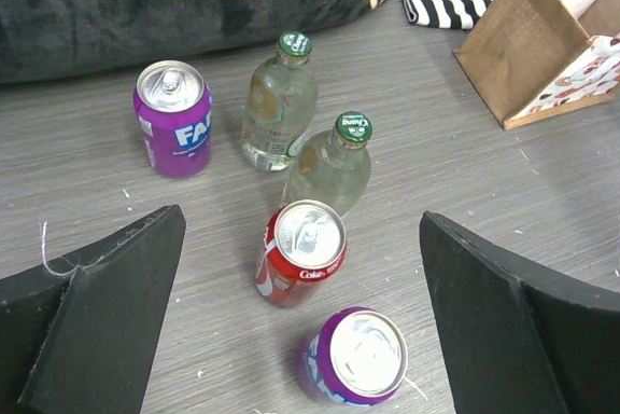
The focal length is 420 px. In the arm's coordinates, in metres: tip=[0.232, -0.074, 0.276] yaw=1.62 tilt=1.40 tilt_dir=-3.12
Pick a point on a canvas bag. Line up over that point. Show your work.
Canvas bag: at (561, 39)
Going straight down, the gripper lands at: (250, 331)
Offset right in the picture: about 0.308 m
Offset up in the picture: about 0.292 m
Picture right, in the arm's axes = (cos(yaw), sin(yaw)) = (cos(1.62), sin(1.62)) = (-0.049, 0.999)
Picture up, in the arm's axes = (-sin(yaw), cos(yaw)) = (-0.999, -0.049)
Move = offset right * picture right + offset up * picture up = 0.308 * (-0.049, 0.999) + 0.292 * (-0.999, -0.049) = (-0.307, 0.293) m
New position = tip + move = (0.232, -0.074) + (-0.307, 0.293) = (-0.075, 0.219) m
Distance to move = sqrt((-0.307)^2 + 0.293^2) = 0.424 m
Lined up before the move (within 0.02 m)? 0.424 >= 0.02, so no
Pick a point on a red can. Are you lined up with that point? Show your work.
Red can: at (303, 251)
Going straight down, the gripper lands at: (250, 331)
Offset right in the picture: about 0.027 m
Offset up in the picture: about 0.040 m
Picture right, in the arm's axes = (cos(yaw), sin(yaw)) = (cos(1.62), sin(1.62)) = (-0.049, 0.999)
Picture up, in the arm's axes = (-sin(yaw), cos(yaw)) = (-0.999, -0.049)
Move = offset right * picture right + offset up * picture up = 0.027 * (-0.049, 0.999) + 0.040 * (-0.999, -0.049) = (-0.041, 0.025) m
New position = tip + move = (0.232, -0.074) + (-0.041, 0.025) = (0.191, -0.049) m
Distance to move = sqrt((-0.041)^2 + 0.025^2) = 0.048 m
Lined up (within 0.02 m)? 0.048 >= 0.02, so no
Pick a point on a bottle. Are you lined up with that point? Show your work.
Bottle: at (283, 91)
Going straight down, the gripper lands at: (250, 331)
Offset right in the picture: about 0.006 m
Offset up in the picture: about 0.170 m
Picture right, in the arm's axes = (cos(yaw), sin(yaw)) = (cos(1.62), sin(1.62)) = (-0.049, 0.999)
Picture up, in the arm's axes = (-sin(yaw), cos(yaw)) = (-0.999, -0.049)
Move = offset right * picture right + offset up * picture up = 0.006 * (-0.049, 0.999) + 0.170 * (-0.999, -0.049) = (-0.170, -0.002) m
New position = tip + move = (0.232, -0.074) + (-0.170, -0.002) = (0.062, -0.076) m
Distance to move = sqrt((-0.170)^2 + (-0.002)^2) = 0.170 m
Lined up (within 0.02 m)? 0.170 >= 0.02, so no
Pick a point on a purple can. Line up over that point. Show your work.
Purple can: at (171, 98)
Going straight down, the gripper lands at: (250, 331)
Offset right in the picture: about -0.084 m
Offset up in the picture: about 0.161 m
Picture right, in the arm's axes = (cos(yaw), sin(yaw)) = (cos(1.62), sin(1.62)) = (-0.049, 0.999)
Picture up, in the arm's axes = (-sin(yaw), cos(yaw)) = (-0.999, -0.049)
Move = offset right * picture right + offset up * picture up = -0.084 * (-0.049, 0.999) + 0.161 * (-0.999, -0.049) = (-0.157, -0.092) m
New position = tip + move = (0.232, -0.074) + (-0.157, -0.092) = (0.075, -0.166) m
Distance to move = sqrt((-0.157)^2 + (-0.092)^2) = 0.182 m
Lined up before the move (within 0.02 m)? 0.182 >= 0.02, so no
